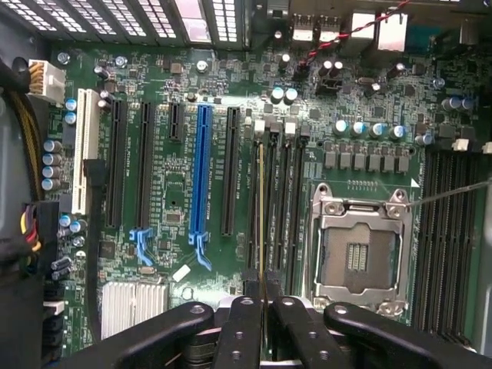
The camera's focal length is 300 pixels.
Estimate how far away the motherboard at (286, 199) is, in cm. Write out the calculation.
True span ≈ 30.8 cm
Edge pixels: (58, 199), (480, 199)
Span in the image = 480 − 58 = 422 px
Depth = focal length × true span ÷ span in the image = 300 × 30.8 ÷ 422 = 21.9 cm
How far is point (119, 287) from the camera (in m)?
0.21
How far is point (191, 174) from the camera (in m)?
0.22
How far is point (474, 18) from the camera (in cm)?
18.9
